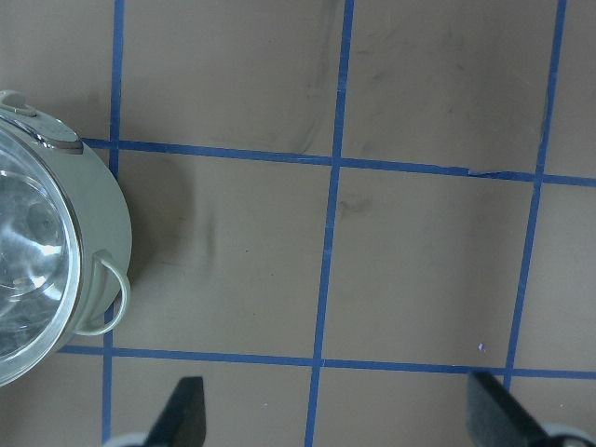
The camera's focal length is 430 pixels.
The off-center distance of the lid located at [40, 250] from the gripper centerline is 28.0 cm to the left.
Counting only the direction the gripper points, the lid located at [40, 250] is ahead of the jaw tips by 28.4 cm.
